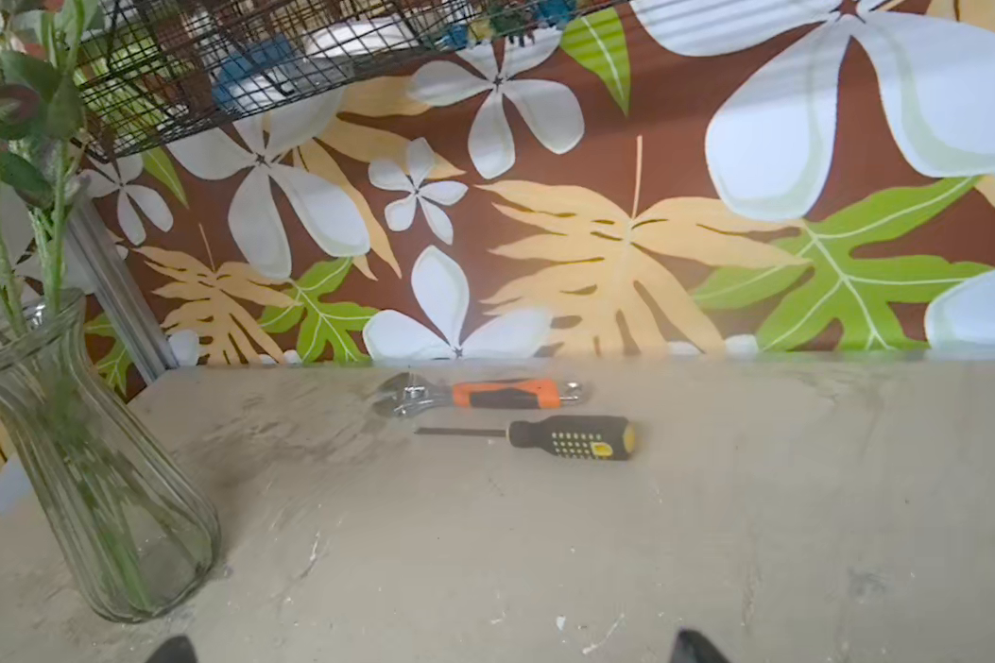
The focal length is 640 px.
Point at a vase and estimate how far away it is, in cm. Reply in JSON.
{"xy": [131, 518], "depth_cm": 45.8}
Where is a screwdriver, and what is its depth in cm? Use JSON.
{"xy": [573, 435], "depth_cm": 44.3}
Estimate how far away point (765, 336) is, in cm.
51.0
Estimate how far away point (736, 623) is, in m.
0.320
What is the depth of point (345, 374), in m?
0.674
